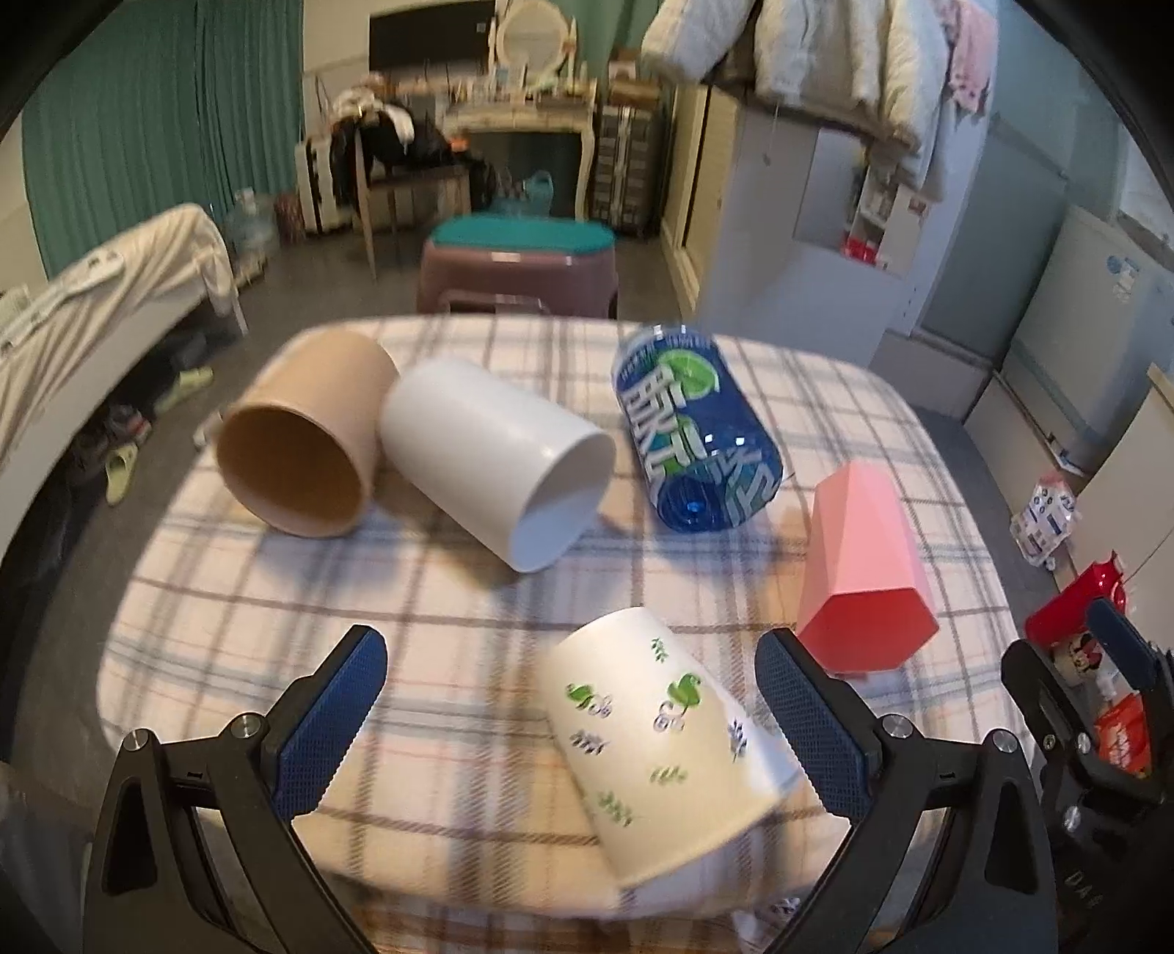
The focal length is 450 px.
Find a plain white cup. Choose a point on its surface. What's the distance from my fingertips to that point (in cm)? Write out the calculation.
Where the fingertips would meet: at (569, 620), depth ≈ 13.1 cm
Plain white cup: at (507, 461), depth ≈ 17.2 cm
Ahead = object depth − fingertip depth = 17.2 − 13.1 = 4.1 cm
Right of the fingertips ≈ -2.4 cm
Down from the fingertips ≈ -5.0 cm
Total distance = √(ahead² + right² + down²) = √(4.1² + (-2.4)² + (-5.0)²) = 6.9 cm
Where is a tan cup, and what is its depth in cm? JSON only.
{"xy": [299, 439], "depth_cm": 23.7}
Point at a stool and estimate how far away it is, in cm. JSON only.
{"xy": [483, 263], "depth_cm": 61.4}
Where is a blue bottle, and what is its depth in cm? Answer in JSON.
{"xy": [711, 461], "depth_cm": 18.8}
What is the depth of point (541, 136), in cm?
174.1
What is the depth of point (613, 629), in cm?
14.1
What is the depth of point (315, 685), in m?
0.077
